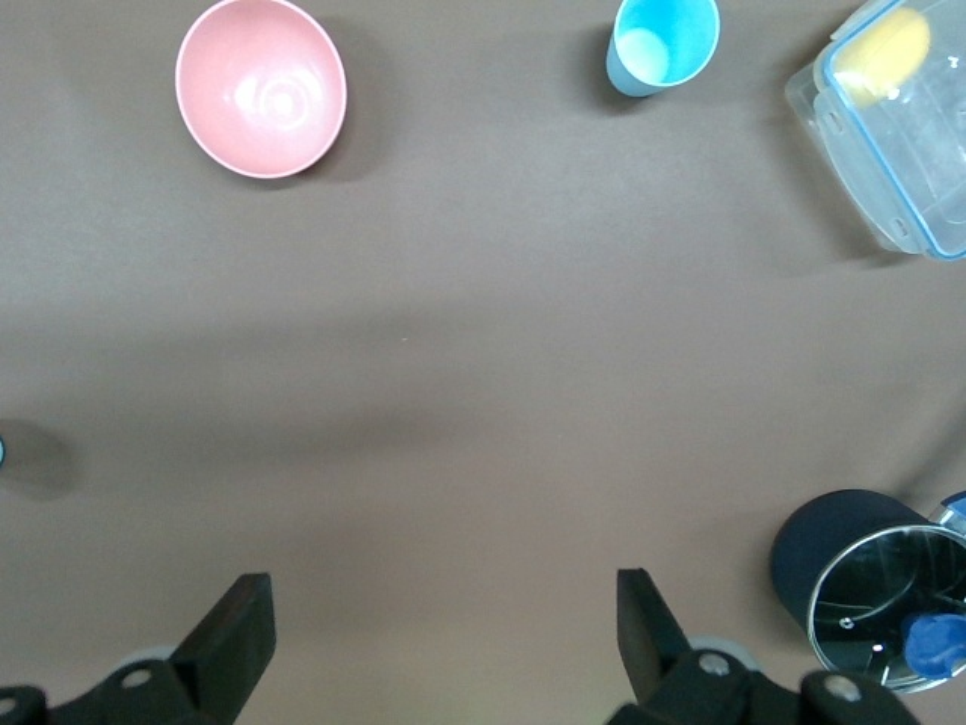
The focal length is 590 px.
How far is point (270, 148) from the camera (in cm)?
49.4
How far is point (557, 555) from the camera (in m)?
0.599
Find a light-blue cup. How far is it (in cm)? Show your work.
Location: (661, 38)
Endpoints: (609, 48), (714, 48)
Size in the image = 714 - 609 = 105 px
Real size ~ 7.9 cm
Distance = focal length * real size / size in the image = 590 * 7.9 / 105 = 44.4 cm
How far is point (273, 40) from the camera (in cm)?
47.0
